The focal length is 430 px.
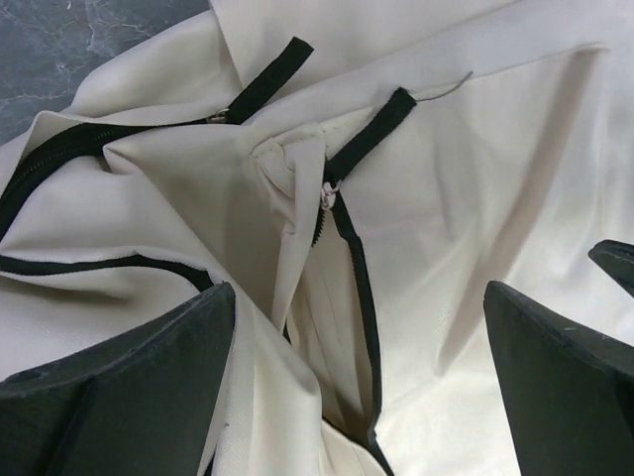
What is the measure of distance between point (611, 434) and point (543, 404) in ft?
0.091

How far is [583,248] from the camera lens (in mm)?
221

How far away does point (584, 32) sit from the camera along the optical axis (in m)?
0.182

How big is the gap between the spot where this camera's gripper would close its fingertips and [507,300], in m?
0.050

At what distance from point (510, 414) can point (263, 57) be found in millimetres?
179

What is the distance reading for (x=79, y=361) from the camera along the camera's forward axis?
0.088 metres

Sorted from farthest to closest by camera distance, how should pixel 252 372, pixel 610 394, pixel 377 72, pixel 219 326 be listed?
pixel 377 72 → pixel 252 372 → pixel 219 326 → pixel 610 394

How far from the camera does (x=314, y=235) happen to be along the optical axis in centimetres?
18.4

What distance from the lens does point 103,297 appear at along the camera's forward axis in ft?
0.571

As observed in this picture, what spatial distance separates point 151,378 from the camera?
0.309 feet

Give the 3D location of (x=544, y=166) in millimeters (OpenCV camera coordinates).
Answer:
(108, -34, 193)

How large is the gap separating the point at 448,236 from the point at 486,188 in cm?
2.8

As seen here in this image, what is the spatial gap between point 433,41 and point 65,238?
173 millimetres

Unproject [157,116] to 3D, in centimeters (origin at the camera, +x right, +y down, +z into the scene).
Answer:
(-7.0, -5.3, 19.7)

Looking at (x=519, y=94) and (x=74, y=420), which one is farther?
(x=519, y=94)

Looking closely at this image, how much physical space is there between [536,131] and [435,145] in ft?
0.166

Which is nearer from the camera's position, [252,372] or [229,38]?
[252,372]

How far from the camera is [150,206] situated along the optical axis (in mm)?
180

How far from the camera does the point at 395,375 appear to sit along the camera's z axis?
0.695 ft

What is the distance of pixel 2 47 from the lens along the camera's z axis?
0.736 ft

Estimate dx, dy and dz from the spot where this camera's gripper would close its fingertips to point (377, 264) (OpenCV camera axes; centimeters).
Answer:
(1.2, -0.7, 4.3)

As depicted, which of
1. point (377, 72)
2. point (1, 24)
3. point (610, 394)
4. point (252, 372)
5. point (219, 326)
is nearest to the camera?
point (610, 394)

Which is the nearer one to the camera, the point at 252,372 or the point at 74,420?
the point at 74,420

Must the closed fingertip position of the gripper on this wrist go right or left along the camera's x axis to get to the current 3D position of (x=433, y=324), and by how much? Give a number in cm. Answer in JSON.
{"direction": "right", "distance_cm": 4.2}

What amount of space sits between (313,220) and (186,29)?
10.8cm

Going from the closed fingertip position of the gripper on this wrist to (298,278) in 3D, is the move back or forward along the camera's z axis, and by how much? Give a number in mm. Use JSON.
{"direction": "forward", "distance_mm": 35}

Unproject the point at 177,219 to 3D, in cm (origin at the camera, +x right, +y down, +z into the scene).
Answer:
(-5.6, -0.7, 18.1)
